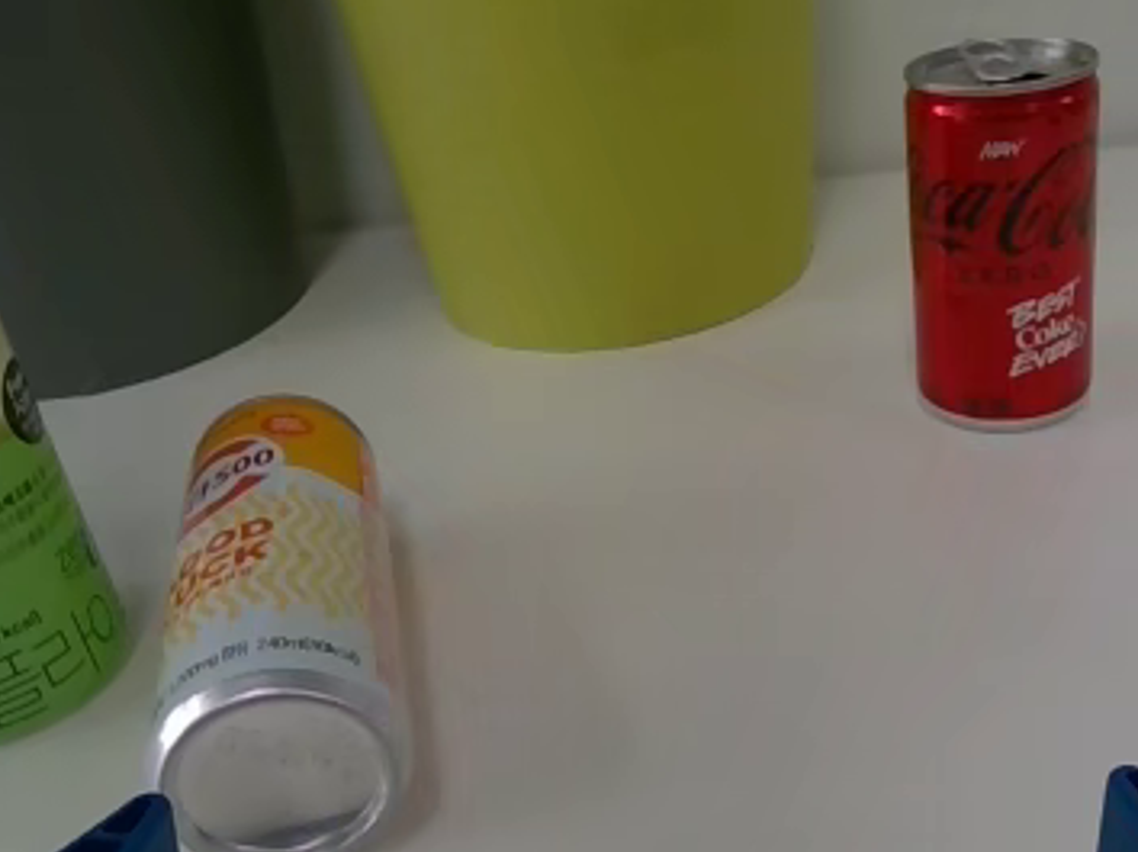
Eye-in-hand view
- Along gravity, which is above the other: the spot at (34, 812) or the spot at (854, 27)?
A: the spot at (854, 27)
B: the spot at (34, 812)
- A
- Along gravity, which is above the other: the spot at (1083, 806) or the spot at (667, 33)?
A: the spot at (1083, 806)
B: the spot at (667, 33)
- B
